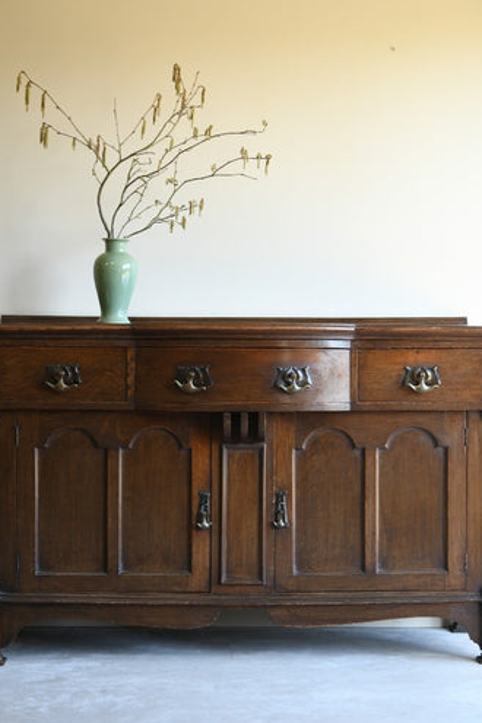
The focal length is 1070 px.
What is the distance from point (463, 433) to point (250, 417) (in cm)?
61

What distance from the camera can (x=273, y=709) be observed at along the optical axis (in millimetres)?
2600

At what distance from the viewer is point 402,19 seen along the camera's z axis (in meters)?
3.51

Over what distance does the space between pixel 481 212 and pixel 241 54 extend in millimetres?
933

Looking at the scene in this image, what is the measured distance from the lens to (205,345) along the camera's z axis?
2.91 meters

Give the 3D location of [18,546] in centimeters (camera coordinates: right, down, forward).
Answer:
(-63, 52, 299)

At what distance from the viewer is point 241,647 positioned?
3181mm

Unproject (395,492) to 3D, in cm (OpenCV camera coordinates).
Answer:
(44, 37, 304)

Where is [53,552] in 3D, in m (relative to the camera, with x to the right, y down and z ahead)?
(-0.53, 0.54, 3.00)

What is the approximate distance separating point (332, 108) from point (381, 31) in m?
0.30

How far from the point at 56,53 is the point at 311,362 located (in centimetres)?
140

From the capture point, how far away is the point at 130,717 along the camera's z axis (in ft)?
8.31

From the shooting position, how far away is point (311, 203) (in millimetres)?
3497

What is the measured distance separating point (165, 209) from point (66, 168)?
350 mm

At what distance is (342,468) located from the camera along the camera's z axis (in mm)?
3036

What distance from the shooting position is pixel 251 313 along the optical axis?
3480 mm

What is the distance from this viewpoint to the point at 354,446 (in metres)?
3.04

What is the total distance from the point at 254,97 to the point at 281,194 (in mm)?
328
